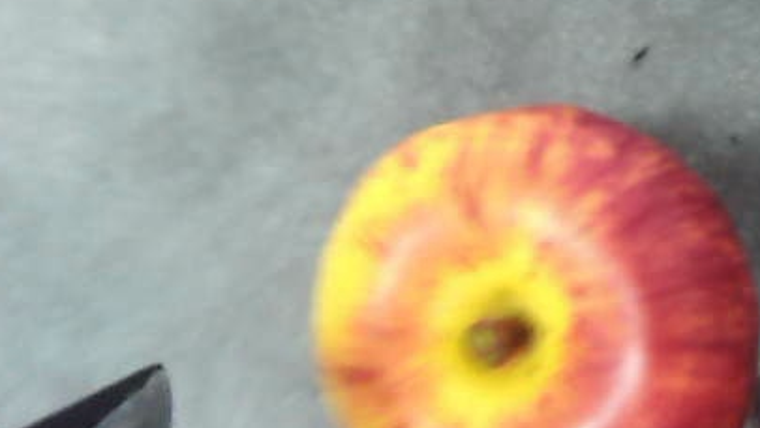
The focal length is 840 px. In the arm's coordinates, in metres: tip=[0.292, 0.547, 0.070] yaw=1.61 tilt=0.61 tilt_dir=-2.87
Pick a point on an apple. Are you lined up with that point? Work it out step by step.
Apple: at (537, 325)
Going straight down, the gripper lands at: (471, 387)
Gap right in the picture: about 0.011 m
Gap up in the picture: about 0.008 m
Picture right, in the arm's axes = (cos(yaw), sin(yaw)) = (cos(1.61), sin(1.61)) = (-0.039, 0.999)
Picture up, in the arm's axes = (-sin(yaw), cos(yaw)) = (-0.999, -0.039)
Move = gap right * picture right + gap up * picture up = 0.011 * (-0.039, 0.999) + 0.008 * (-0.999, -0.039) = (-0.008, 0.011) m
Target = tip + move = (0.292, 0.547) + (-0.008, 0.011) = (0.284, 0.558) m
Distance to move = sqrt((-0.008)^2 + 0.011^2) = 0.014 m
Lined up (within 0.02 m)? 0.014 < 0.02, so yes
